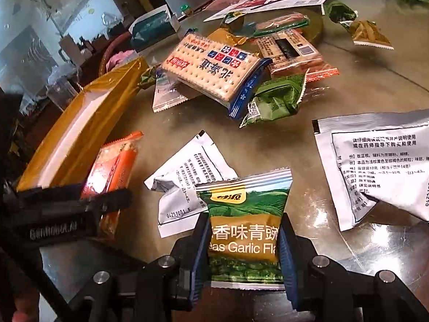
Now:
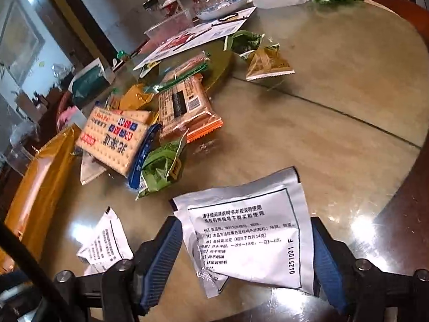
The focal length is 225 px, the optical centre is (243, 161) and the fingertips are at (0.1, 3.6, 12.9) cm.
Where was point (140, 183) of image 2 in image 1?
[251, 110]
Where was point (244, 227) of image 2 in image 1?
[392, 156]
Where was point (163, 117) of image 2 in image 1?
[269, 56]
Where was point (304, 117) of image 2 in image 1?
[400, 89]
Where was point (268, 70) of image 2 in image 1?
[373, 41]
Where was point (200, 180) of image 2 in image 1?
[303, 123]
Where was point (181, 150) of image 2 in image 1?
[304, 84]
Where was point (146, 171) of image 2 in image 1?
[261, 98]
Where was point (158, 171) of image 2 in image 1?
[275, 100]
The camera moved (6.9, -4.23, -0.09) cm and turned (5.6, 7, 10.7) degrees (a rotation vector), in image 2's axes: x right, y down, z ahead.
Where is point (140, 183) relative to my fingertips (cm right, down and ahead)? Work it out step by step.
In image 1: (251, 110)
Lens distortion: too large to triangulate
Estimated depth ≈ 18.7 cm
Right of the camera ≈ -9.3 cm
Down from the camera ≈ 2.0 cm
From the fingertips = (right, down, depth) − fingertips = (-9.3, 2.0, 18.7) − (0.1, 3.6, 12.9) = (-9.4, -1.6, 5.8) cm
Between the fingers? no
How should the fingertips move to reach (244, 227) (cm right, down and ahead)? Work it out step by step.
In image 1: (392, 156)
Lens distortion: too large to triangulate
Estimated depth ≈ 11.7 cm
Right of the camera ≈ 0.0 cm
Down from the camera ≈ 3.6 cm
From the fingertips = (right, down, depth) − fingertips = (0.0, 3.6, 11.7) − (0.1, 3.6, 12.9) = (-0.1, 0.0, -1.2) cm
Between the fingers? yes
